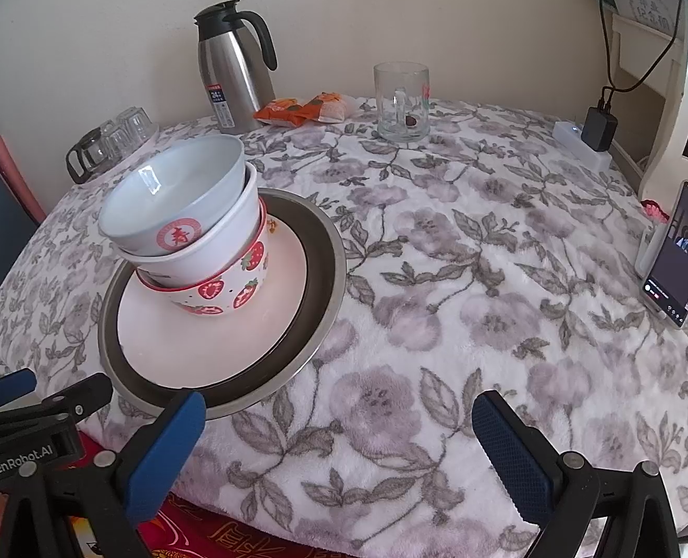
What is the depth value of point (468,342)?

0.247 m.

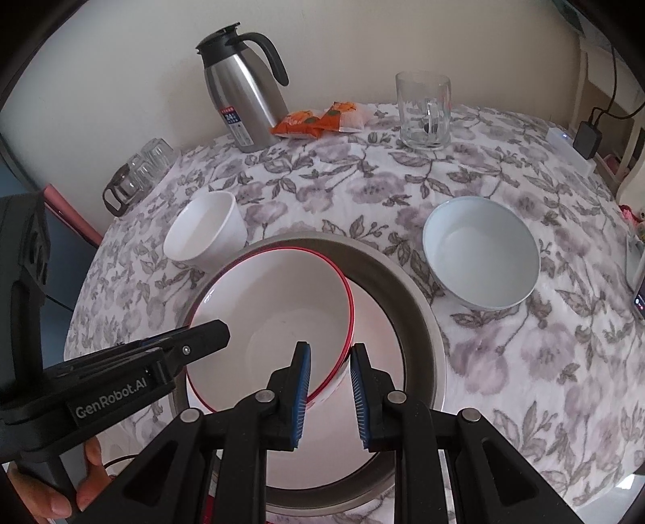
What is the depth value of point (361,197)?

0.304 m.

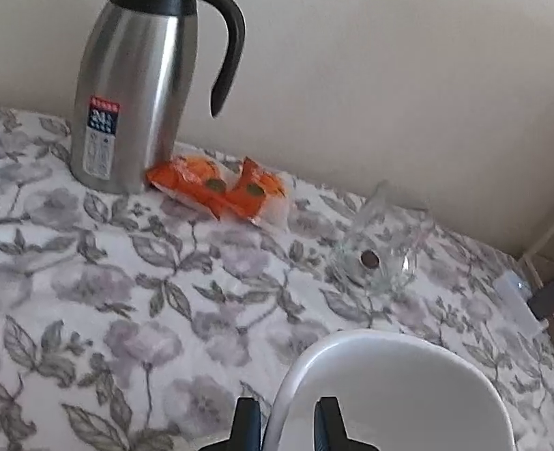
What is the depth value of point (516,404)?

0.449 m.

